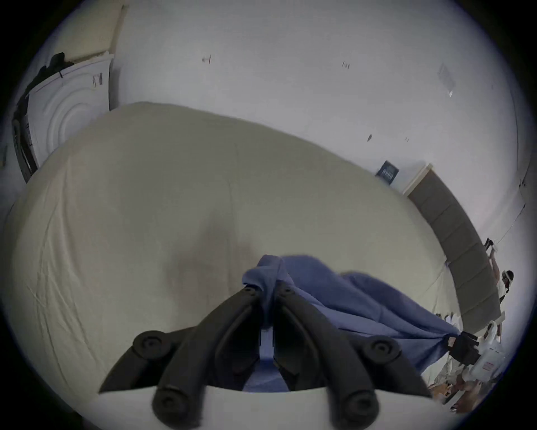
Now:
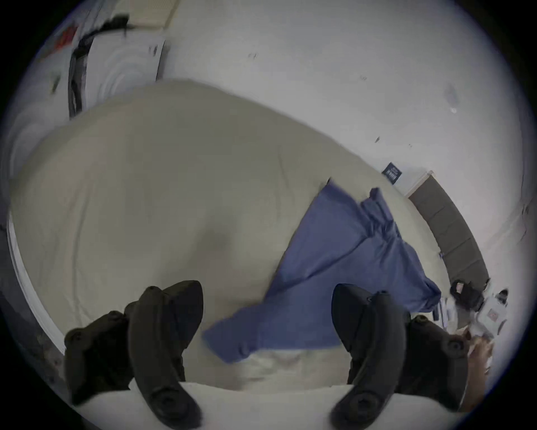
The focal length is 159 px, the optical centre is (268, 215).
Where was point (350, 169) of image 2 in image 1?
[340, 186]
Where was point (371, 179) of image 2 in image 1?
[366, 191]
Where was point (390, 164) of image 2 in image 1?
[386, 162]
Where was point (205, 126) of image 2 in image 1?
[138, 175]
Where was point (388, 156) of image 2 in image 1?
[382, 154]
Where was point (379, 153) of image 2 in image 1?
[373, 153]
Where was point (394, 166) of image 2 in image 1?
[390, 164]
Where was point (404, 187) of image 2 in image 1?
[401, 184]
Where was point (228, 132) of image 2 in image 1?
[165, 179]
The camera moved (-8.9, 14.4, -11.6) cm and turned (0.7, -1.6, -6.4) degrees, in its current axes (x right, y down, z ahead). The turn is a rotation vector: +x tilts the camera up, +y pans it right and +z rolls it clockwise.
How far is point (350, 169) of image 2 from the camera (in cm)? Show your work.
Same point in image 1: (340, 186)
Lens distortion: too large to triangulate
Estimated depth ≈ 65.5 cm
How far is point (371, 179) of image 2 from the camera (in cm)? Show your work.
Same point in image 1: (366, 191)
Lens distortion: too large to triangulate
Estimated depth ≈ 72.8 cm
